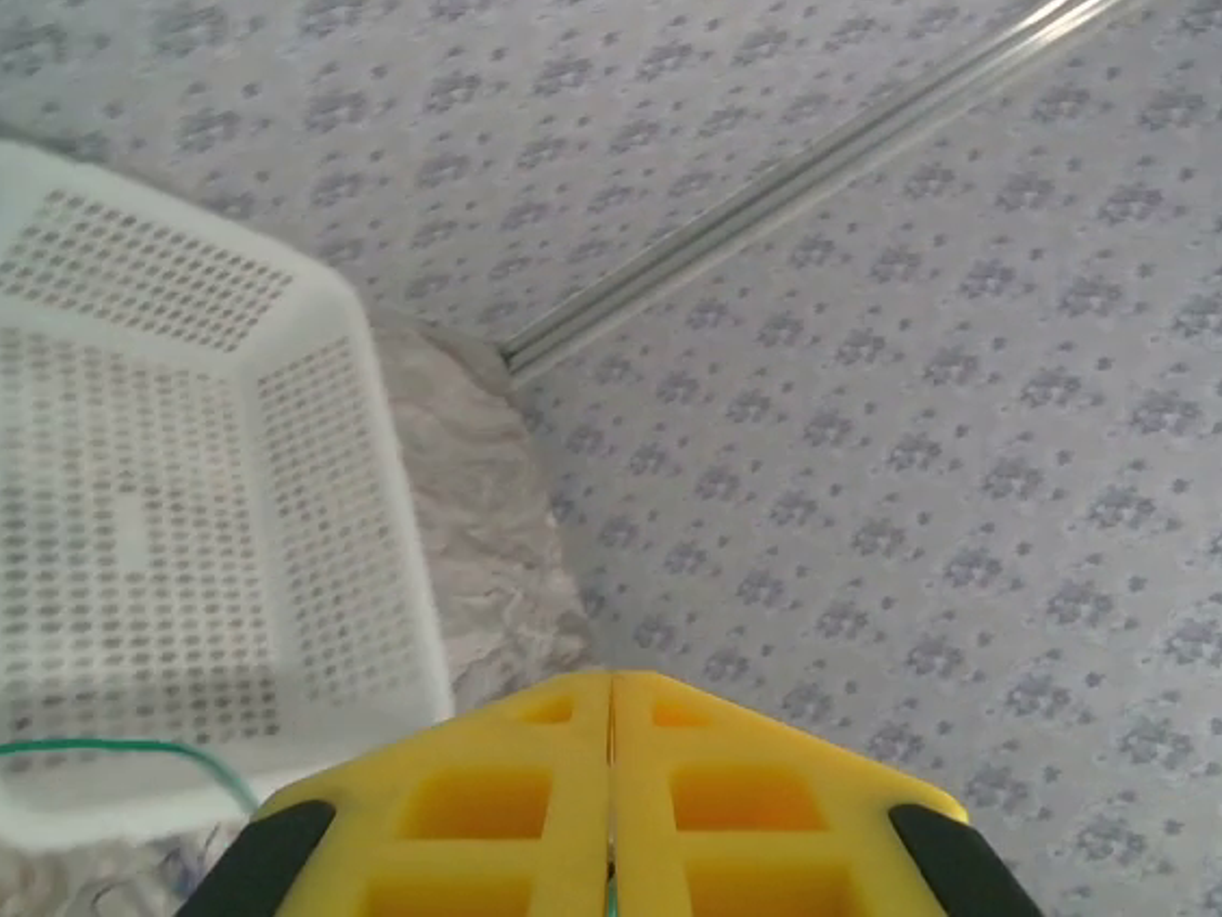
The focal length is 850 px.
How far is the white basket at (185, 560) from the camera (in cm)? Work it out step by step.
True span ≈ 31.5 cm
Opposite edges: (194, 743), (206, 214)
Span in the image = √((206 - 194)² + (743 - 214)²) = 529 px
Distance from the camera = focal length × true span / span in the image = 850 × 31.5 / 529 = 50.6 cm
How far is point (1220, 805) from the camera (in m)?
0.638
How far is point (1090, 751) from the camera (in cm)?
68.5
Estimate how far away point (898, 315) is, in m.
0.823
